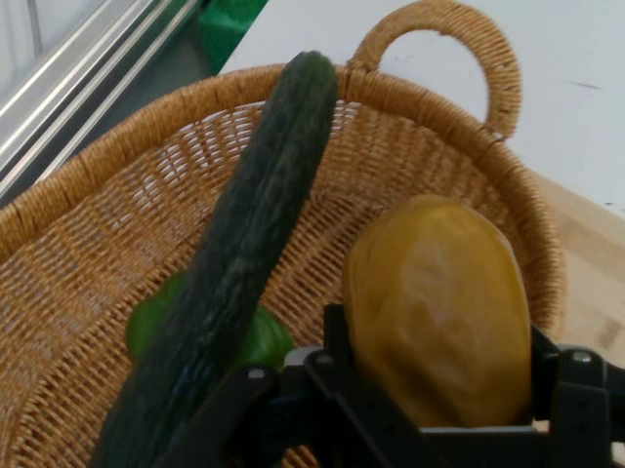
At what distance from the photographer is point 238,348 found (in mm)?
254

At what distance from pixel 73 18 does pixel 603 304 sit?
524 mm

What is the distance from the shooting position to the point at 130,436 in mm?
219

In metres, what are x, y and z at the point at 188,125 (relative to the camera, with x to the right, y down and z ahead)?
(-0.081, -0.071, 0.385)

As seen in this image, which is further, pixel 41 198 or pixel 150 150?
pixel 150 150

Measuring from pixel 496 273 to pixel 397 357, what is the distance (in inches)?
1.34

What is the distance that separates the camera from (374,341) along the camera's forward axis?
15.0 cm

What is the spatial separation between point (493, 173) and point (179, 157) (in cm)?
19.9

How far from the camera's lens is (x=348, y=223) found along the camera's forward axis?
0.389 metres

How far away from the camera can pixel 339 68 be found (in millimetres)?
370

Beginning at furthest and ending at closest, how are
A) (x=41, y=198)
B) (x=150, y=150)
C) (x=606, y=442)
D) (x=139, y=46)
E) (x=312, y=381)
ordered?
1. (x=139, y=46)
2. (x=150, y=150)
3. (x=41, y=198)
4. (x=312, y=381)
5. (x=606, y=442)

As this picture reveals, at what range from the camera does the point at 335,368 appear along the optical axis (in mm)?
132

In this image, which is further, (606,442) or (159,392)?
(159,392)

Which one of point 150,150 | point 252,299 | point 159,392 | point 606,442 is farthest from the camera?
point 150,150

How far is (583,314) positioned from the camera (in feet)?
1.139

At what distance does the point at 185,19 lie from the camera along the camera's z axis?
65.7cm

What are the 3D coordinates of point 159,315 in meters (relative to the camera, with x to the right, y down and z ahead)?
(-0.074, 0.040, 0.287)

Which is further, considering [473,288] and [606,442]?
[473,288]

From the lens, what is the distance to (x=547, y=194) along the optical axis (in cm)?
40.0

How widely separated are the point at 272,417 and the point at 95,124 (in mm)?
487

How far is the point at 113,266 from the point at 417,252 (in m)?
0.269

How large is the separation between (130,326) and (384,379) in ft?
0.618

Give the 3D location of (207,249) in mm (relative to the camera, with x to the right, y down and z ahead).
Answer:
(-47, 7, 264)
